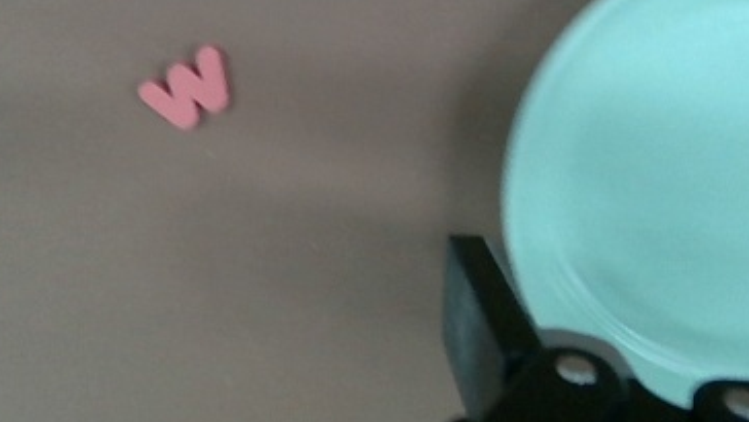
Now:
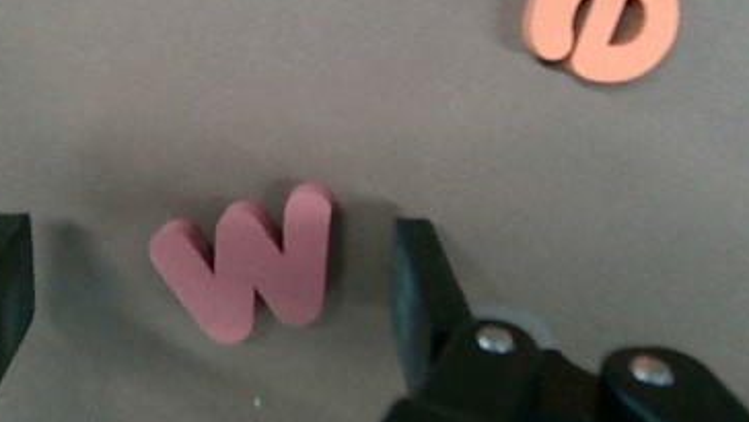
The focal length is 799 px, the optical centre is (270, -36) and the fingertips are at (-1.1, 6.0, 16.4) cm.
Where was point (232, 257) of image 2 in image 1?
[178, 88]
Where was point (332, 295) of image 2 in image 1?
[232, 92]
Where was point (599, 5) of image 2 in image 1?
out of view
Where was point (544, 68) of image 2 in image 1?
out of view
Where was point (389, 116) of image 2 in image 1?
[234, 1]
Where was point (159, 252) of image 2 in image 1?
[144, 94]
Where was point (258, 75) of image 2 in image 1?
out of view
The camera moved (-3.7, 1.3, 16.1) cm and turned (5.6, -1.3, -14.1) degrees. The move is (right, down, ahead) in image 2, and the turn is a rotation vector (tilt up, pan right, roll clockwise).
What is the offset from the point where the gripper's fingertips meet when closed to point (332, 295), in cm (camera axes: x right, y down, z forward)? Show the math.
Same point in image 1: (232, 92)
Lens distortion: small
Without the rotation = (232, 92) rotated by (-5.6, 1.3, 14.1) degrees = (209, 161)
Parallax in y = 161 - 295 = -134 px
Pixels from centre = 161 - (-36) = 197 px
Depth = (focal length * move down - pixels from centre * move ahead) / parallax = (799 * 1.3 - 197 * 16.1) / (-134) = (1038.7 - 3171.7) / (-134) = -2133 / (-134) = 15.9 cm
Right of the camera = (x - centre x) * depth / focal length = (332 - 270) * 15.9 / 799 = 1.2 cm
Down from the camera = (y - centre y) * depth / focal length = (295 - (-36)) * 15.9 / 799 = 6.6 cm
Offset = (right, down, depth) - fingertips = (1.2, 6.6, 15.9) - (-1.1, 6.0, 16.4) = (2.3, 0.6, -0.5) cm
Would closing now pinch that exact spot? maybe
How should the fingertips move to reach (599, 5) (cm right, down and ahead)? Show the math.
Same point in image 1: out of view, so can't triangulate
Depth ≈ 14.7 cm
Right of the camera = (x - centre x) * depth / focal length = (599 - 270) * 14.7 / 799 = 6.1 cm
Down from the camera = (y - centre y) * depth / focal length = (5 - (-36)) * 14.7 / 799 = 0.8 cm
Offset = (right, down, depth) - fingertips = (6.1, 0.8, 14.7) - (-1.1, 6.0, 16.4) = (7.2, -5.2, -1.7) cm
Would closing now pinch that exact spot? no
